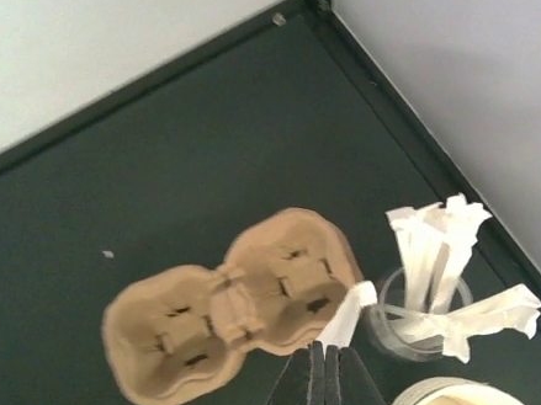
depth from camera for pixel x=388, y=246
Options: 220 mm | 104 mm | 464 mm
464 mm
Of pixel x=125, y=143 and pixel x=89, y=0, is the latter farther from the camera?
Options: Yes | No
No
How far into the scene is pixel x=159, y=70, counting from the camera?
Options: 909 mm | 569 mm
569 mm
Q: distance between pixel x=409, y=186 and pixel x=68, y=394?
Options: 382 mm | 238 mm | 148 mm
382 mm
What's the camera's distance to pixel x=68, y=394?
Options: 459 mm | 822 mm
459 mm
